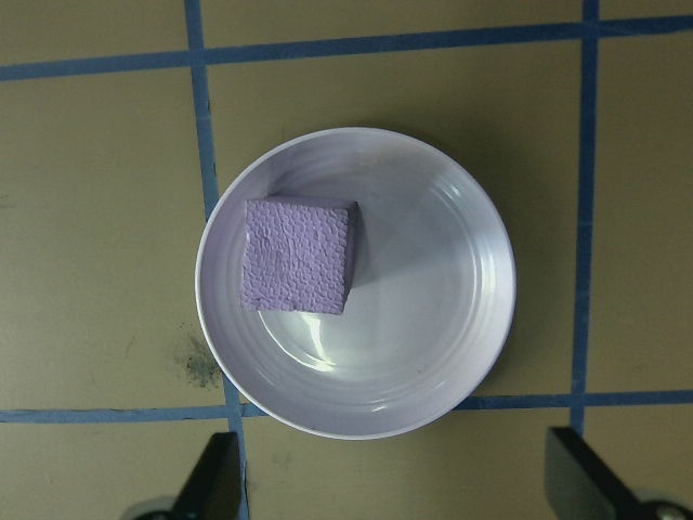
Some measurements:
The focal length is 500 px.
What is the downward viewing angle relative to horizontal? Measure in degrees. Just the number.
78
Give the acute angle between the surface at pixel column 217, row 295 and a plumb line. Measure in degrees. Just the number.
55
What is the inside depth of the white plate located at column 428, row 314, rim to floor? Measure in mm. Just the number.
23
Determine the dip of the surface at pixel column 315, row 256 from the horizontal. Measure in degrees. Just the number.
1
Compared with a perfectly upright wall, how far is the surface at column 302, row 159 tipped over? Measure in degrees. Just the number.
50
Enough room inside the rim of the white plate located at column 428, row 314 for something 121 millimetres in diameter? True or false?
true
